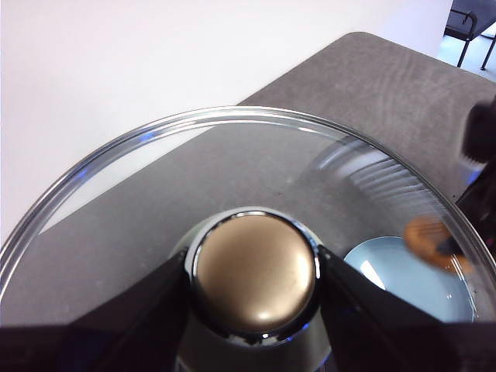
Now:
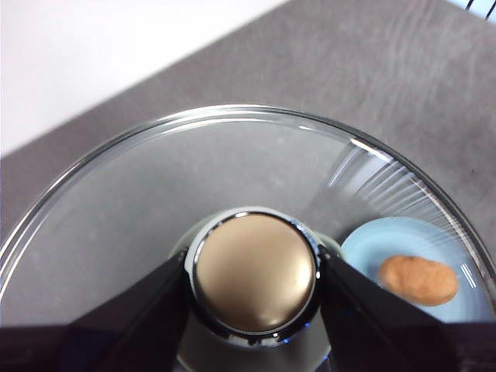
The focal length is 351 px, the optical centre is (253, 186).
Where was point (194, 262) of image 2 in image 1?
moved
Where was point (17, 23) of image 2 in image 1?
[88, 109]
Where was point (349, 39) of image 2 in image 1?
[344, 96]
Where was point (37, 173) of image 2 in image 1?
[99, 220]
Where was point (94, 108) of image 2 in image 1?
[141, 167]
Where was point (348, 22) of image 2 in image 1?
[342, 82]
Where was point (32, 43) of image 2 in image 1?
[98, 121]
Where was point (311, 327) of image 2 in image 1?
moved
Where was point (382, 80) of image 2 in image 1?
[372, 127]
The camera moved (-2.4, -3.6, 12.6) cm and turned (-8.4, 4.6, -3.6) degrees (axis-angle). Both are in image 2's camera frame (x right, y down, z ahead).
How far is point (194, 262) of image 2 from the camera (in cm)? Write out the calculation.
In image 1: it moved, so can't triangulate
Estimated depth ≈ 10.9 cm
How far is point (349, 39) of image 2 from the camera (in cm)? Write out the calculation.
In image 1: (344, 96)
Lens distortion: small
With the camera's turn undone = (344, 96) rotated by (8.4, -4.6, 3.6) degrees = (325, 46)
Shift in x = 325 − 349 = -24 px
Pixels from centre = 325 − 253 = 72 px
Depth = (focal length × move right − pixels from centre × move ahead) / shift = (351 × (-2.4) − 72 × 12.6) / (-24) = (-842.4 − 907.2) / (-24) = -1749.6 / (-24) = 72.9 cm
